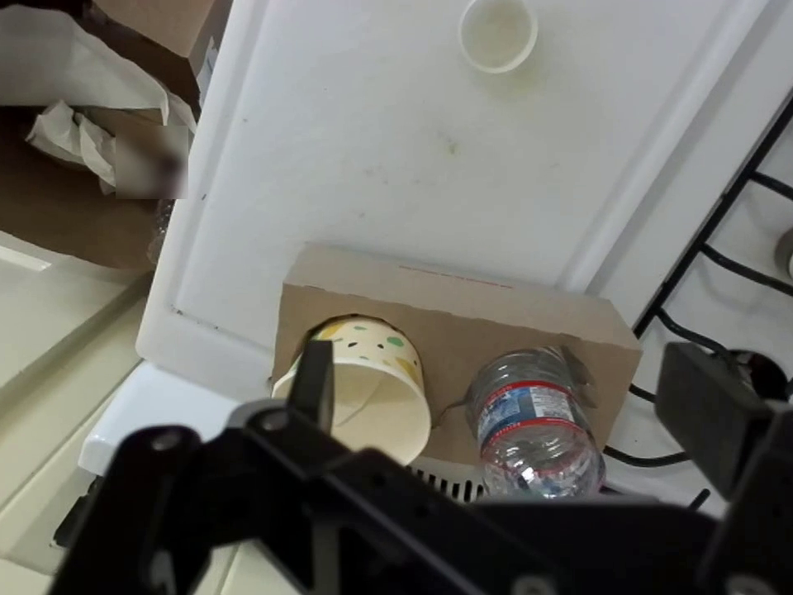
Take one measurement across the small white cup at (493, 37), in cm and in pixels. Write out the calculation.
Physical span ≈ 4.5 cm
Edges: (459, 37), (537, 37)
Span in the image = 537 − 459 = 78 px
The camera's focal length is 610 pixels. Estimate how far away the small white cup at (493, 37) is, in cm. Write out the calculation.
Distance = focal length × physical span ÷ span in the image = 610 × 4.5 ÷ 78 = 35.2 cm
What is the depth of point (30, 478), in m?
0.46
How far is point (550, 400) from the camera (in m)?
0.33
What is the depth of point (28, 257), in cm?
94.4
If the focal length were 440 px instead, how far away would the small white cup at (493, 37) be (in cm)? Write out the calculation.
Distance = focal length × physical span ÷ span in the image = 440 × 4.5 ÷ 78 = 25.4 cm
